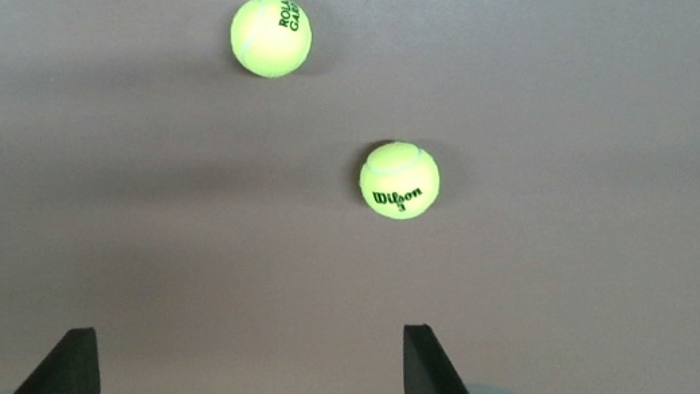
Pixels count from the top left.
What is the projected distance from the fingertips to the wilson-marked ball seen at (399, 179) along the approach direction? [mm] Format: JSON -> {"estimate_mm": 269}
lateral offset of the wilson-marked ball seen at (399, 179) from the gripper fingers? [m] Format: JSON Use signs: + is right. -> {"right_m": 0.108}
